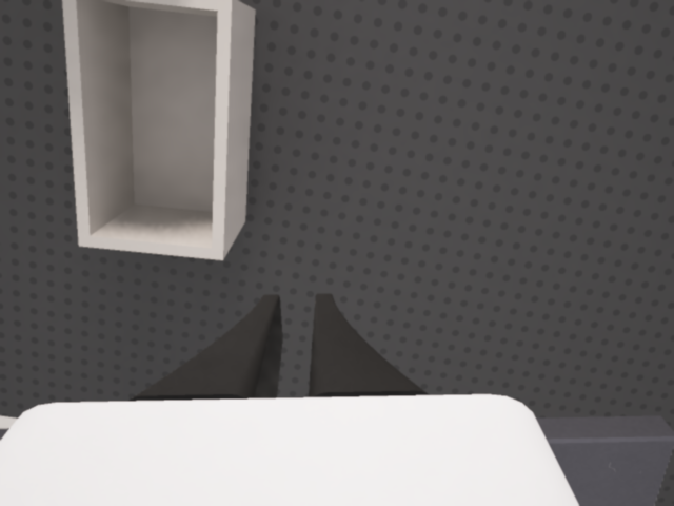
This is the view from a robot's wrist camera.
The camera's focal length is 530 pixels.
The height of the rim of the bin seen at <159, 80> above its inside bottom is 7.2 centimetres.
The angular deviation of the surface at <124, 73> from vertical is 0°.
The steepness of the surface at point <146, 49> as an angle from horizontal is 0°.
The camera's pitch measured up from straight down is 20°.
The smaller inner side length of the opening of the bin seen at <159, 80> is 7.2 centimetres.
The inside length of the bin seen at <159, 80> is 12.9 centimetres.
